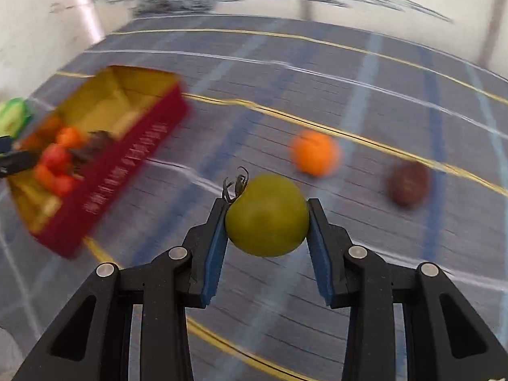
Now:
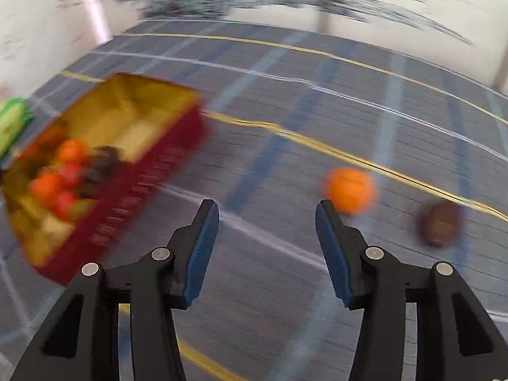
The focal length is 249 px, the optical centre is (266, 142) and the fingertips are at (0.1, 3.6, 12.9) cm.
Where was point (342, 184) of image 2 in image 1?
[310, 150]
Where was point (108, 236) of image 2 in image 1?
[99, 204]
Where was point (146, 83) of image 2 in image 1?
[133, 73]
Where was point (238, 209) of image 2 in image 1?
[214, 175]
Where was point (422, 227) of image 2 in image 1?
[390, 188]
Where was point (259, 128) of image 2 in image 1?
[236, 105]
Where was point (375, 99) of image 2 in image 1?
[349, 75]
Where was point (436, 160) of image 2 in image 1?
[408, 127]
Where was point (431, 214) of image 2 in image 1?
[400, 176]
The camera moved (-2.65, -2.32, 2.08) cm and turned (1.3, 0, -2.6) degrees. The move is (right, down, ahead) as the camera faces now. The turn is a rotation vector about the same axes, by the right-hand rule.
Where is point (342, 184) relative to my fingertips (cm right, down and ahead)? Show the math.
In image 1: (310, 150)
Lens distortion: too large to triangulate
Estimated depth: about 17.8 cm
Right of the camera: about 5.7 cm
Down from the camera: about 3.1 cm
From the fingertips = (right, down, depth) - fingertips = (5.7, 3.1, 17.8) - (0.1, 3.6, 12.9) = (5.6, -0.5, 4.9) cm
Is that point where the fingertips would close? no
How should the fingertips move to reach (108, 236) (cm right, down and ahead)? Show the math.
In image 1: (99, 204)
Lens distortion: too large to triangulate
Estimated depth: about 16.9 cm
Right of the camera: about -13.3 cm
Down from the camera: about 8.0 cm
From the fingertips = (right, down, depth) - fingertips = (-13.3, 8.0, 16.9) - (0.1, 3.6, 12.9) = (-13.4, 4.4, 4.0) cm
Is that point where the fingertips would close? no
